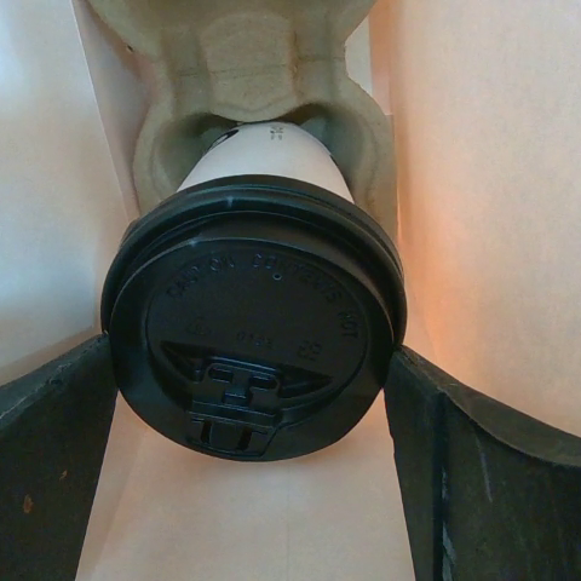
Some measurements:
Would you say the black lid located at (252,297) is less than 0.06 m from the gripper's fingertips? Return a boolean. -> true
